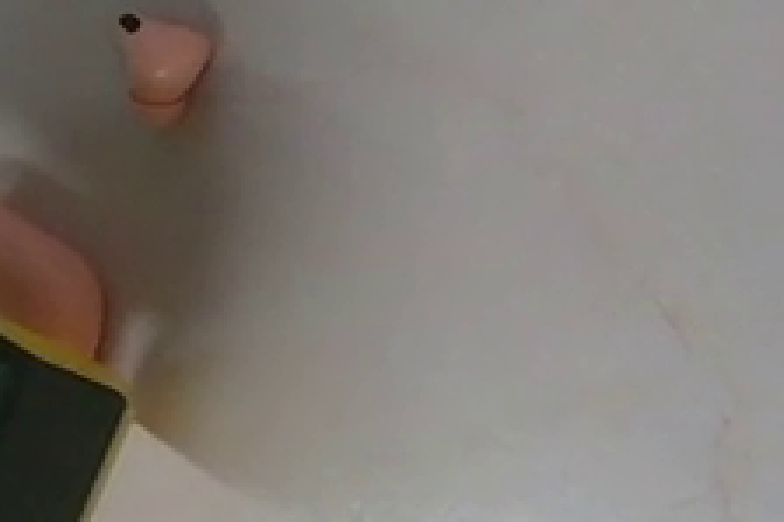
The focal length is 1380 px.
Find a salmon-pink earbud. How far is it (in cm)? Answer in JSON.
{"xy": [169, 54], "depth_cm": 27.1}
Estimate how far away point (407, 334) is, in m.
0.248
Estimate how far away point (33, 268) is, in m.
0.290
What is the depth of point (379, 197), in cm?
25.2
